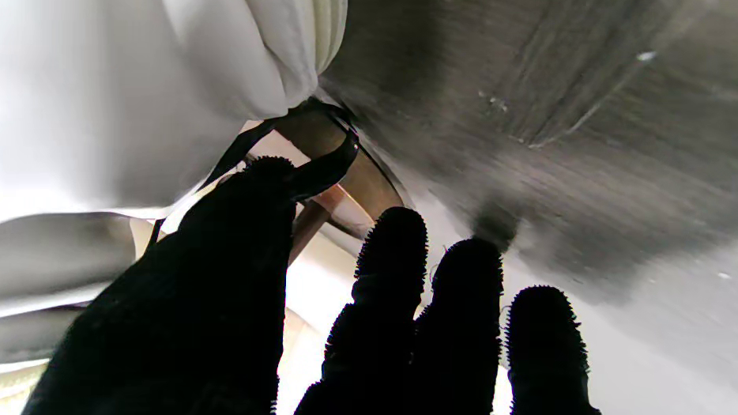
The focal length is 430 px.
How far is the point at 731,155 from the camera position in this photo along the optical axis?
0.189 ft

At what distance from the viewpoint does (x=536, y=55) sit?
2.47 inches

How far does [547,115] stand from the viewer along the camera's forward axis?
0.238 ft

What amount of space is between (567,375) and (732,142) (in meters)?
0.064

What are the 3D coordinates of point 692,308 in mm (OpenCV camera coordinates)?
(66, 21, 98)

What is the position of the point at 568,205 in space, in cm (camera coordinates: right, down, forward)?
(4.0, 0.0, 9.3)

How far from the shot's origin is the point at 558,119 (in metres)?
0.072

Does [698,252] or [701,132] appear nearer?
[701,132]

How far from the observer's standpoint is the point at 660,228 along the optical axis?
8.1 cm

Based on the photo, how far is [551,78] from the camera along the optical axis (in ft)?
0.213

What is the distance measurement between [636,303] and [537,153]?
0.182 ft

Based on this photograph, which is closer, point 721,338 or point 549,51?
point 549,51

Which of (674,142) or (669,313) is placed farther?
(669,313)

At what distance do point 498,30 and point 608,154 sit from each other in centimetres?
2.7

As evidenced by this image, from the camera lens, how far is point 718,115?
5.4cm

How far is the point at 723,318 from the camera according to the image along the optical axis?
9.4 centimetres

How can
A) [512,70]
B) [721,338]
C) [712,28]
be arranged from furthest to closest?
[721,338]
[512,70]
[712,28]

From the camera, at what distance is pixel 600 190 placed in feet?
0.268

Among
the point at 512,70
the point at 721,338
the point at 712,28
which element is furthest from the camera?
the point at 721,338

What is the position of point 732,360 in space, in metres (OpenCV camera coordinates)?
(0.081, 0.034, 0.107)

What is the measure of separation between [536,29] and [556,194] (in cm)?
4.2
